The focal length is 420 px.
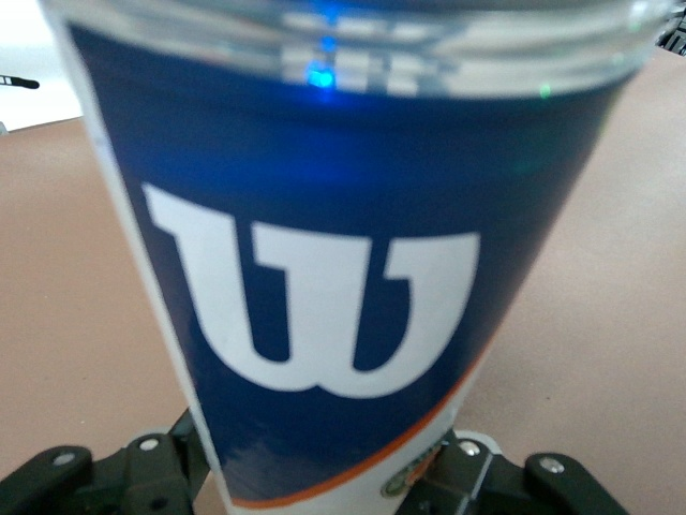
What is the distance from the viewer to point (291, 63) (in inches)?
2.13

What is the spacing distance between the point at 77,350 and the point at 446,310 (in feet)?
0.759

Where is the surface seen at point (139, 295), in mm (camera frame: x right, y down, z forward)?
(-128, 21, 256)

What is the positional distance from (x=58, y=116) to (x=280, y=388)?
0.430m

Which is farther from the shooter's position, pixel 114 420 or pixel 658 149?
pixel 658 149

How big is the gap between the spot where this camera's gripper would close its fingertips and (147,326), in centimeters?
13.3

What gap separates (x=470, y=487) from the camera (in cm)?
9.4

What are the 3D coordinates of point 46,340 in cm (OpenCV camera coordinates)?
(-16.4, 4.3, 22.6)

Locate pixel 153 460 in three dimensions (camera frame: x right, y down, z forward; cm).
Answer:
(-4.9, 5.0, 10.5)

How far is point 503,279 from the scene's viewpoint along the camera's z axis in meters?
0.118

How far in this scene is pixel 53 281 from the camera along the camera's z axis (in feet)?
0.828

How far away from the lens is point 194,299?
0.186 feet

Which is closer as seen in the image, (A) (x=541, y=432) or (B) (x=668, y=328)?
(A) (x=541, y=432)

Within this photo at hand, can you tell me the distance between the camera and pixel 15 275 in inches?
9.89

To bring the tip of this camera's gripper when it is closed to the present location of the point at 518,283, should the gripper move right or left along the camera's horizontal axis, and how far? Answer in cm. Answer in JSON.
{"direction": "right", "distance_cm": 7.6}

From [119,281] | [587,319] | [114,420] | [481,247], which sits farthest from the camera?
[587,319]

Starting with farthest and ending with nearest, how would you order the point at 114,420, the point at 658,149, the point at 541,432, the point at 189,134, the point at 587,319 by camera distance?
the point at 658,149, the point at 587,319, the point at 541,432, the point at 114,420, the point at 189,134

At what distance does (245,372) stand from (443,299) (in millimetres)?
31

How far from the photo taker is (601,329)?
0.972 ft

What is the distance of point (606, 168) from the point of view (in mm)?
476

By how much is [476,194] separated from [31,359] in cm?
24.9

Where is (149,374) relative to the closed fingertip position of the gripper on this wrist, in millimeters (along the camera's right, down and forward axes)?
(-95, -2, 57)

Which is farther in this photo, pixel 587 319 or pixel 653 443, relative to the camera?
pixel 587 319

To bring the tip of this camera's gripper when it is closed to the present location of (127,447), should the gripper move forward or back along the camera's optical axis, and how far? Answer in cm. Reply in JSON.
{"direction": "back", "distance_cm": 5.3}

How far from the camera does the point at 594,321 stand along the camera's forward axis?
0.988ft

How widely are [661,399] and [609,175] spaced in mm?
293

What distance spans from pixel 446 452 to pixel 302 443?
65 mm
